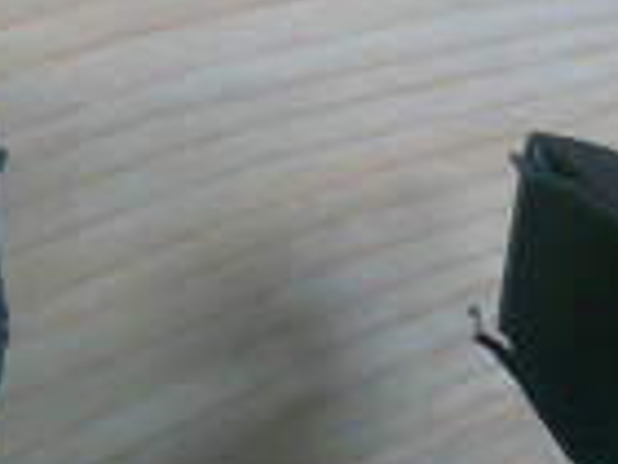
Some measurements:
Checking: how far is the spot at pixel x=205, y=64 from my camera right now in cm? About 13.6 centimetres
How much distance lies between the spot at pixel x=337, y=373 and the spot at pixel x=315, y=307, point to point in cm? About 0.9 centimetres
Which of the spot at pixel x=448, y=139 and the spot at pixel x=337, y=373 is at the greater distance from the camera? The spot at pixel x=448, y=139
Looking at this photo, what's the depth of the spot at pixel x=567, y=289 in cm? About 9.4 centimetres
